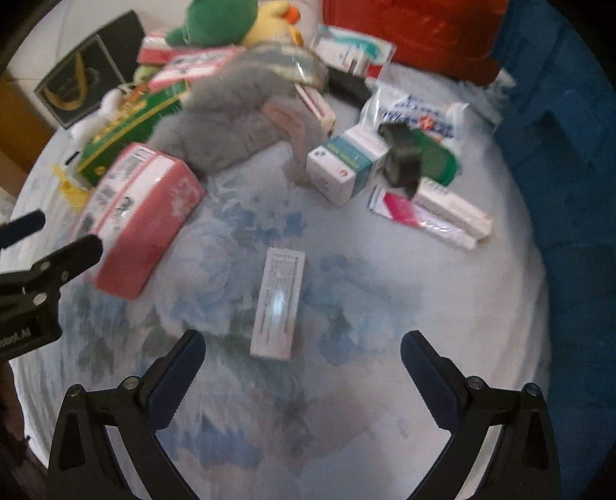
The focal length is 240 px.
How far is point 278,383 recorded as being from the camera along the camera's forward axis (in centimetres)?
14.4

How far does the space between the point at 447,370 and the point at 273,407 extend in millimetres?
117

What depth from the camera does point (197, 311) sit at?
15.9 cm

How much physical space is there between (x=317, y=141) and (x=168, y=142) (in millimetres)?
124

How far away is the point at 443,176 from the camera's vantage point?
0.519ft

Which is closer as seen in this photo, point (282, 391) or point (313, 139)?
point (282, 391)

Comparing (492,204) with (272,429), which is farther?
(492,204)

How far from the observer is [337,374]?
0.144m

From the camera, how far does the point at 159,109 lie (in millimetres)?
162

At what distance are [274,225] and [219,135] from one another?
9.0cm

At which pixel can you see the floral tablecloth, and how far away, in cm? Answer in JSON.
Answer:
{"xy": [385, 385], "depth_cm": 14.0}

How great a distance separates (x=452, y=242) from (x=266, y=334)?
15.7cm

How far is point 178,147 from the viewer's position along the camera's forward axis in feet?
0.507

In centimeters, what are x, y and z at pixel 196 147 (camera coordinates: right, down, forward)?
(-8.6, -9.0, 16.1)

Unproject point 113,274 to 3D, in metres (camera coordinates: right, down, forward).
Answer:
(-0.133, 0.009, 0.127)

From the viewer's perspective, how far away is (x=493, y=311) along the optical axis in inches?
5.72

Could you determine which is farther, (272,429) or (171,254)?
(171,254)

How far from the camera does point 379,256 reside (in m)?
0.165
